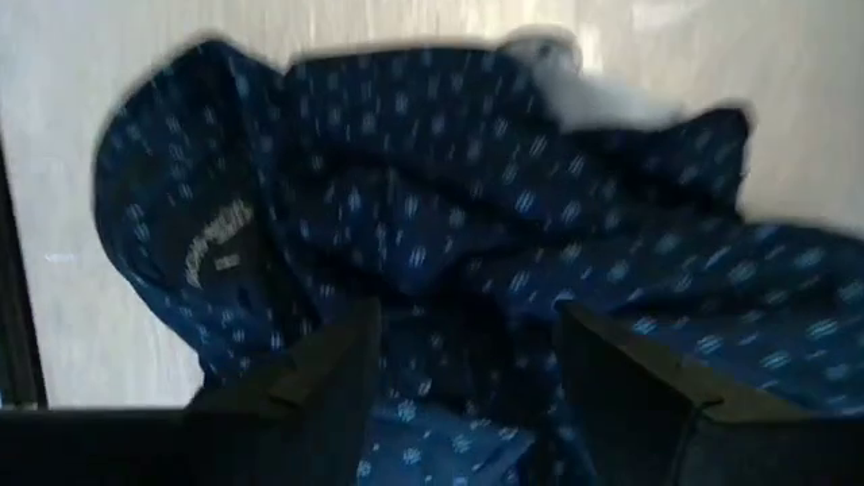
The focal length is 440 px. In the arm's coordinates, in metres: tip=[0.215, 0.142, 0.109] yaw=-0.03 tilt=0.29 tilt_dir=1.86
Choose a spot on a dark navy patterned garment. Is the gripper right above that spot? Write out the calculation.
Dark navy patterned garment: pixel (373, 174)
Going straight down, the gripper lands at: (474, 271)
Gap right in the image ≈ -0.045 m
Gap up in the image ≈ 0.042 m
Image right, in the arm's axes = (cos(yaw), sin(yaw)) = (cos(-0.03), sin(-0.03)) = (1.000, -0.030)
Image up, in the arm's axes = (-sin(yaw), cos(yaw)) = (0.030, 1.000)
Move = gap right * image right + gap up * image up = -0.045 * (1.000, -0.030) + 0.042 * (0.030, 1.000) = (-0.044, 0.043) m
Goal = tip + move = (0.215, 0.142) + (-0.044, 0.043) = (0.171, 0.185) m
Distance to move = sqrt((-0.044)^2 + 0.043^2) = 0.062 m
Lined up (within 0.02 m)? 0.062 >= 0.02, so no
